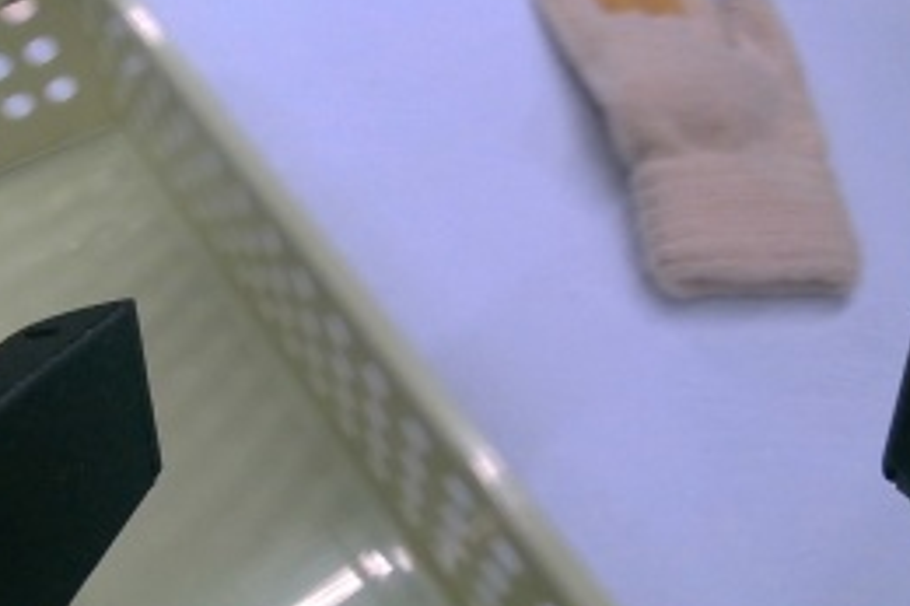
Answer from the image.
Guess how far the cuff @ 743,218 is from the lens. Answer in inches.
10.1
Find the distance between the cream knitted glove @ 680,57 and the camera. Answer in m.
0.281
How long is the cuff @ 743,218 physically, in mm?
74
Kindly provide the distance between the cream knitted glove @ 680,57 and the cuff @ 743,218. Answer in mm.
70
